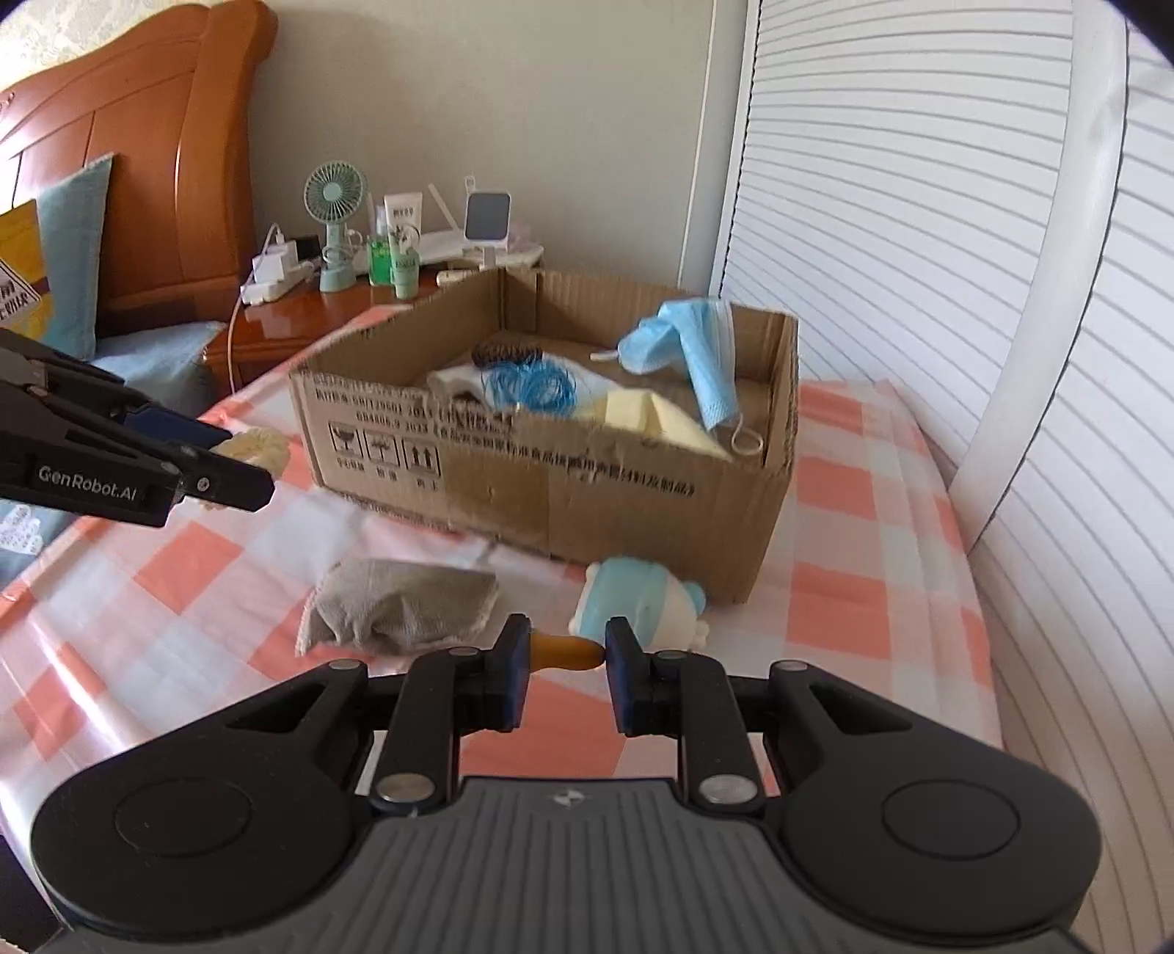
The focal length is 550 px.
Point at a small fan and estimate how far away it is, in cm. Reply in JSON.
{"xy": [336, 187], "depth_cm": 69.1}
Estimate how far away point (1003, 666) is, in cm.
28.6
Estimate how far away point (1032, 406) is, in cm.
26.5
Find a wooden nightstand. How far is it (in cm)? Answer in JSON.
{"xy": [271, 332], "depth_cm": 64.1}
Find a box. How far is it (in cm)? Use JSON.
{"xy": [580, 492], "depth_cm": 23.7}
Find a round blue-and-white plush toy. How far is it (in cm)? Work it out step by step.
Pixel: (662, 607)
Edge pixels: (580, 595), (699, 614)
Span in the image = √((699 - 580)² + (614 - 595)²) = 121 px
Physical span ≈ 4.9 cm
Distance = focal length × physical span / span in the image = 550 × 4.9 / 121 = 22.3 cm
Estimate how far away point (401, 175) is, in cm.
84.6
